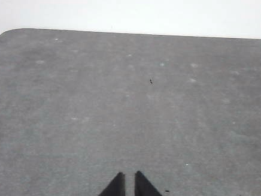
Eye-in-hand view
Estimate the camera's range to the spot at pixel (188, 97). [cm] Just the number.
Answer:
43.7
Identify the one closer to the camera: the spot at pixel (4, 134) or the speckled desk at (113, 102).
Answer:
spot at pixel (4, 134)
how far away is the spot at pixel (203, 165) from the camera in this shot
[cm] Just the number.
Answer:
30.1
which is deeper the spot at pixel (72, 70) or the spot at pixel (53, 90)
Answer:
spot at pixel (72, 70)
What is the depth value of the spot at pixel (122, 12) (cm)? Just the number.
Answer:
68.7
What's the distance between the speckled desk at (113, 102) and the spot at pixel (178, 108) (cm)? Just the number.
Answer:
9.7
Let me know the depth of the spot at pixel (178, 108). [cm] Just the number.
Answer:
40.5
How far is the spot at pixel (53, 90) located from the spot at pixel (4, 134) (cm)? Just the number.
Answer:
12.3
